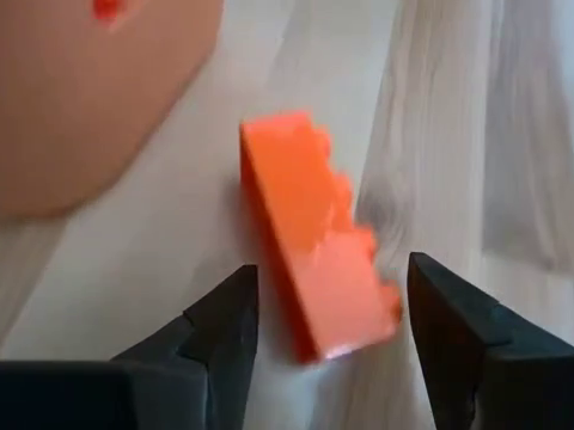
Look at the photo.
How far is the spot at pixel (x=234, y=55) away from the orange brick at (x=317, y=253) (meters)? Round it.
roughly 0.10 metres
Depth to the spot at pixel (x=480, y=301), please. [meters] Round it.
Maybe 0.08 metres.
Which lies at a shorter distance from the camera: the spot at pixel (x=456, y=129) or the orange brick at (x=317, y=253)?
The nearer one is the orange brick at (x=317, y=253).
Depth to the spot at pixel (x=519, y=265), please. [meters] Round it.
I'd say 0.13 metres.
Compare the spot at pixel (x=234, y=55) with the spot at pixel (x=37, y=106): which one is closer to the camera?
The spot at pixel (x=37, y=106) is in front.
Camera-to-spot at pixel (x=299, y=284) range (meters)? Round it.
The depth is 0.09 metres.
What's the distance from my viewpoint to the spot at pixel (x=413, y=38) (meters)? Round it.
I'd say 0.17 metres.
